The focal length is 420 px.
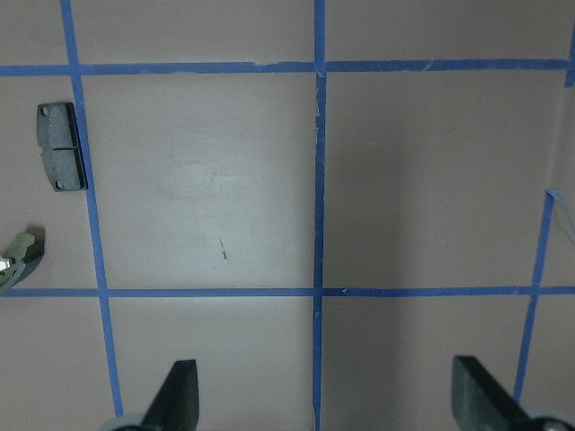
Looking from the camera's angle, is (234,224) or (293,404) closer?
(234,224)

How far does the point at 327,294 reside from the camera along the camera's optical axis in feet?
1.528

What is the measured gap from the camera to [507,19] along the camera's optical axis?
1.281 feet

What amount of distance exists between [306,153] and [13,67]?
30.0cm

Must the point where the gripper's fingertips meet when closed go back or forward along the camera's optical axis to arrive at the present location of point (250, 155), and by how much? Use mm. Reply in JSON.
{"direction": "forward", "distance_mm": 266}

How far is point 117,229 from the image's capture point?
0.448 meters

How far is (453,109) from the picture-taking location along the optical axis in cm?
41.3

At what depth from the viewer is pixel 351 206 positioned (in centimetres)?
44.0

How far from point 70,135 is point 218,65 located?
6.40 inches

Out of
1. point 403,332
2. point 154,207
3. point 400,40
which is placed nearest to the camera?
point 400,40

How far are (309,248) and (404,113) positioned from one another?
0.170 meters

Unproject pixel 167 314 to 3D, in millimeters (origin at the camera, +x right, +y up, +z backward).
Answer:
(-139, -111, -474)

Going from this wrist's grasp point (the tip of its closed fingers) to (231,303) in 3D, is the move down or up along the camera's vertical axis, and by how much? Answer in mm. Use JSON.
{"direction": "down", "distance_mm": 39}

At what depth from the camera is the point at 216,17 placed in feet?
1.289

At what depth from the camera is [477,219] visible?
44.2 centimetres

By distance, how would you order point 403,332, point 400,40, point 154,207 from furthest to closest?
point 403,332, point 154,207, point 400,40

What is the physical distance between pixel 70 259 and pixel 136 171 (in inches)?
5.04

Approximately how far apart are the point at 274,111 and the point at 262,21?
0.272 feet

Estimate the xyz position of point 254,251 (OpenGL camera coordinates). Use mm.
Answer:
(-38, -38, -454)

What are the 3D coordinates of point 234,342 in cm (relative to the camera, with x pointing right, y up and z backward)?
(-6.5, -14.5, -48.3)

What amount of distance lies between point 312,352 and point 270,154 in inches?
9.19

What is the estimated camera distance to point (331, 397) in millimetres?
501

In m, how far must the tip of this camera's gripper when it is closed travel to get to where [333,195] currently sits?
0.290

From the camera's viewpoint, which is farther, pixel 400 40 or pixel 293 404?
pixel 293 404

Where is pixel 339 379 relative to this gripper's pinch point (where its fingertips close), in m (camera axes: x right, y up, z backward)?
(0.046, -0.135, -0.334)

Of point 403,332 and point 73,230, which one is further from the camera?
point 403,332

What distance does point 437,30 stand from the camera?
394mm
